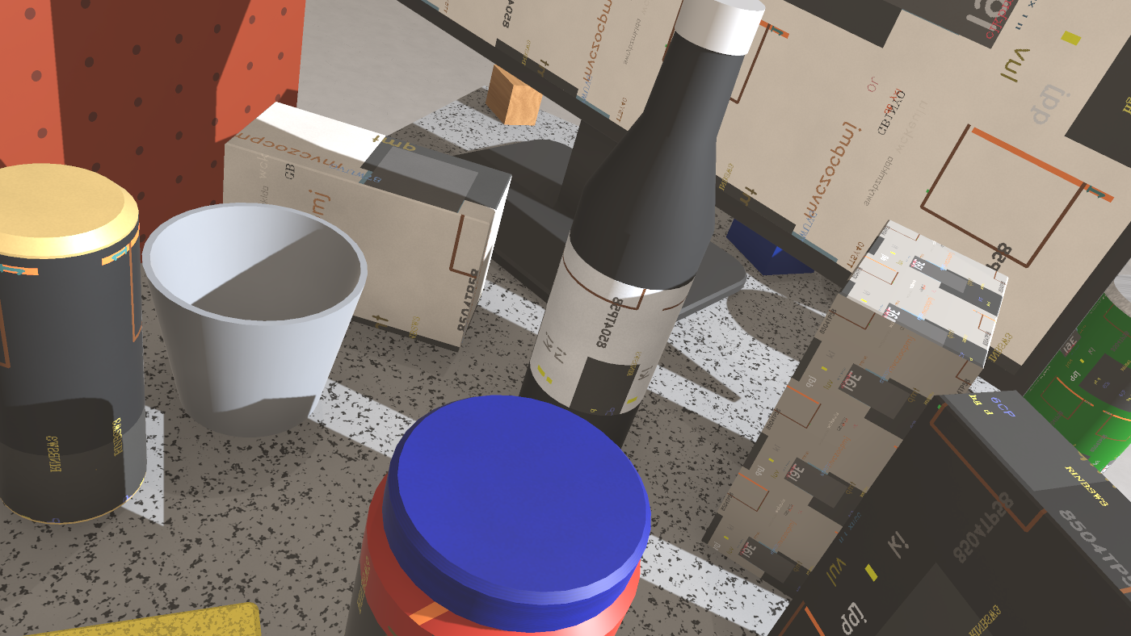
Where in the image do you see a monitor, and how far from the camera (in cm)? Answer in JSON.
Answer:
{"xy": [852, 140], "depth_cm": 45.6}

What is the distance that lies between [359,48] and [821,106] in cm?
280.0

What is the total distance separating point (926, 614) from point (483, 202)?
0.919ft

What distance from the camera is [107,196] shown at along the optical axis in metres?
0.28

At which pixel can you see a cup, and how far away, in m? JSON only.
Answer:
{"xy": [252, 284], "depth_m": 0.419}

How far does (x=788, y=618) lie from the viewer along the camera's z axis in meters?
0.33

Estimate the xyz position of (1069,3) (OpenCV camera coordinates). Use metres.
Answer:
(0.221, -0.138, 0.373)

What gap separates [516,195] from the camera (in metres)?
0.62

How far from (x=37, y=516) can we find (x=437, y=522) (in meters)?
0.21

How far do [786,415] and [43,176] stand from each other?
291mm

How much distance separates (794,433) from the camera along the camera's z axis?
36.2 centimetres

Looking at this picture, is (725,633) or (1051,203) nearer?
(725,633)

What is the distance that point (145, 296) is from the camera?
1.466 feet

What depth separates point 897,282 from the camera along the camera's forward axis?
346 mm

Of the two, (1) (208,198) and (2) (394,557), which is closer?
(2) (394,557)

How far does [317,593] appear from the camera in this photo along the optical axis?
0.34m

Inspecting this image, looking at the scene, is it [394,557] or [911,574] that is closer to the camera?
[394,557]

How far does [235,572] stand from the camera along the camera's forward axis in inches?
13.20

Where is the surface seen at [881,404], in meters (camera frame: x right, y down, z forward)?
(0.125, 0.034, 0.336)
